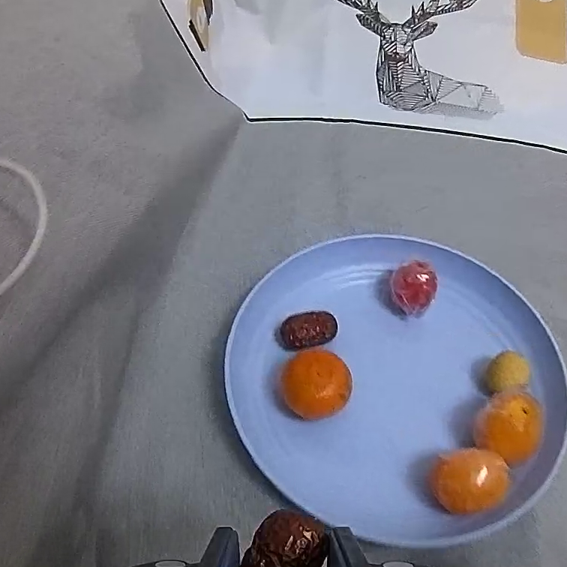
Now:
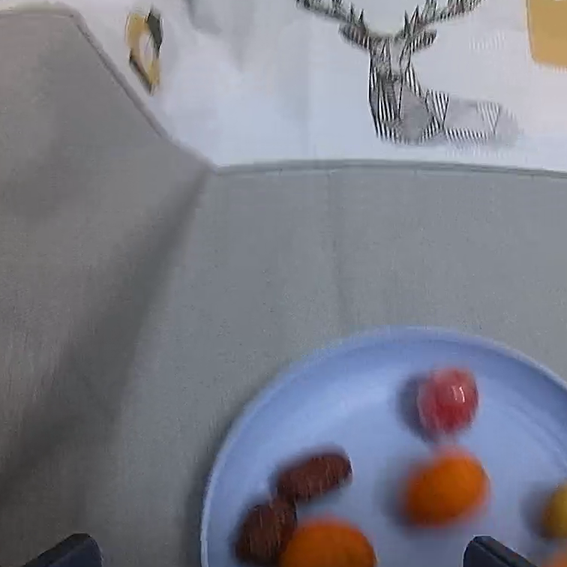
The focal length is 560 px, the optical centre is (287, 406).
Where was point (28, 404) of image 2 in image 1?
[121, 232]
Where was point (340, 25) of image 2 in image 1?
[357, 13]
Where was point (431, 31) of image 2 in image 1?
[433, 22]
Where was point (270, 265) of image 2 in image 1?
[286, 188]
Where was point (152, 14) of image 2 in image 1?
out of view
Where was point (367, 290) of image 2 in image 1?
[361, 212]
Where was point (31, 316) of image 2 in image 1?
[125, 180]
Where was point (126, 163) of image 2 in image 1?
[184, 100]
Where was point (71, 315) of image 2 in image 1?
[149, 187]
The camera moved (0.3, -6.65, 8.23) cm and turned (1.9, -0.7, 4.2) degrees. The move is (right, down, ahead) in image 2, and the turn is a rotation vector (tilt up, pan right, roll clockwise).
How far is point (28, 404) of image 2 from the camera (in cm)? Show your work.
Match in image 1: (121, 232)
Lens distortion: too large to triangulate
Depth by eye ≈ 16.6 cm
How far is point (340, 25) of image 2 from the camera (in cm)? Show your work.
Match in image 1: (357, 13)
Lens distortion: too large to triangulate
Depth by eye ≈ 38.1 cm
